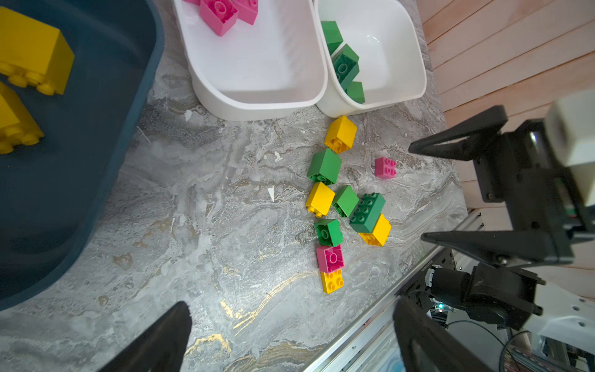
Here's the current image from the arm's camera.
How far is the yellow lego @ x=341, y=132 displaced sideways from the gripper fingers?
81 mm to the right

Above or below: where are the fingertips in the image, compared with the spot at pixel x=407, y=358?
Above

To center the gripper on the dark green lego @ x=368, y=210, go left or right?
Right

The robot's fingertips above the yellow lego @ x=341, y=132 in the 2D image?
No

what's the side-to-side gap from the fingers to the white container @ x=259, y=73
40 mm to the left

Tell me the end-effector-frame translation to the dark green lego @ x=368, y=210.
128 mm to the right / 86 mm down / 223 mm forward

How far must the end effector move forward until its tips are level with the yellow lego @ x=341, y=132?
258 mm

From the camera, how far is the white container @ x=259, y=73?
288 mm

